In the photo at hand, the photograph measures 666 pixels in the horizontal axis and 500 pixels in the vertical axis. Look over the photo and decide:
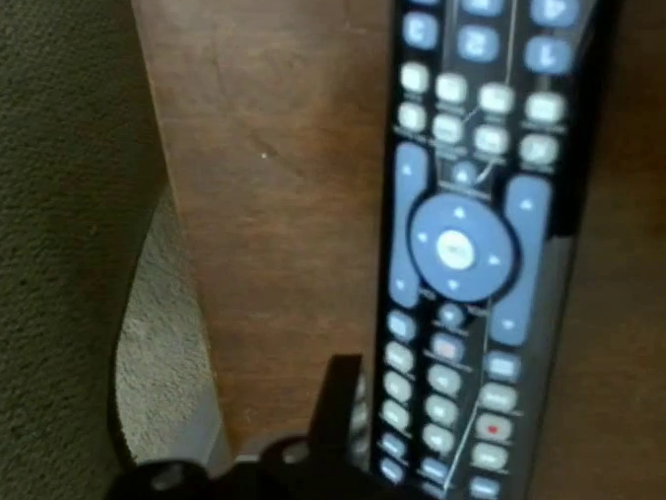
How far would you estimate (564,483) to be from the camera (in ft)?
0.736

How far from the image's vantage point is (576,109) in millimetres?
138

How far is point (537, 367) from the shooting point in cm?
16.4

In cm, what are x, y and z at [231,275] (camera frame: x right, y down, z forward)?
(-2.9, 0.8, 21.3)

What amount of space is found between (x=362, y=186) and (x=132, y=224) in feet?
0.581

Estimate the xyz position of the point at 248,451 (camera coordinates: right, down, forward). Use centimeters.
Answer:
(-2.8, 6.7, 24.4)

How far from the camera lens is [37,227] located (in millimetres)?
268

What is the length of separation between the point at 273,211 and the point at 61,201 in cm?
11.8

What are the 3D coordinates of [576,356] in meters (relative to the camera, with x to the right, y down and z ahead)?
(0.071, 0.031, 0.202)

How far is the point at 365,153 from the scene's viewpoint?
0.619ft

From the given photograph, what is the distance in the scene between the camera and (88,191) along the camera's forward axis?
11.84 inches

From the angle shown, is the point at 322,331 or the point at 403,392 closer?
the point at 403,392

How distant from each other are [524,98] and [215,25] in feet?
0.264

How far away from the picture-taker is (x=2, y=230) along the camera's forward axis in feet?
0.831

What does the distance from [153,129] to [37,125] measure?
8.3 centimetres

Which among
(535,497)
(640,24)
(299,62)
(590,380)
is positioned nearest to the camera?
(640,24)

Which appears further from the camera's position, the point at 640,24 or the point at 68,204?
the point at 68,204

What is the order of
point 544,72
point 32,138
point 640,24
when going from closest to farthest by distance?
point 544,72 < point 640,24 < point 32,138

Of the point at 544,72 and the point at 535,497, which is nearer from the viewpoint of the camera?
the point at 544,72

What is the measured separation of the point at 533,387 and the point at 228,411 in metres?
0.111

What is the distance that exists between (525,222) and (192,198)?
0.312 feet

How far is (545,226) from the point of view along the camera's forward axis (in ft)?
0.484

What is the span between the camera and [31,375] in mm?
250
